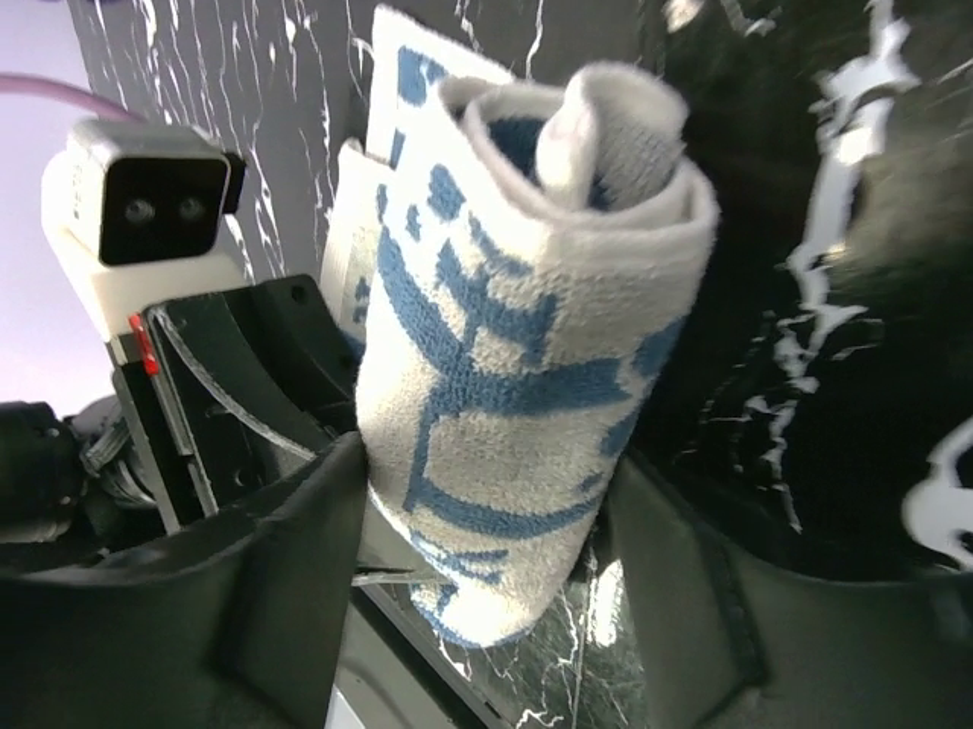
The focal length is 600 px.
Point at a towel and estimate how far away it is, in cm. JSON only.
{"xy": [545, 213], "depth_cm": 8.5}
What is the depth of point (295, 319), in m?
0.211
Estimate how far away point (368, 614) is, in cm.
35.4
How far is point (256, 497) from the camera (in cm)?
10.2
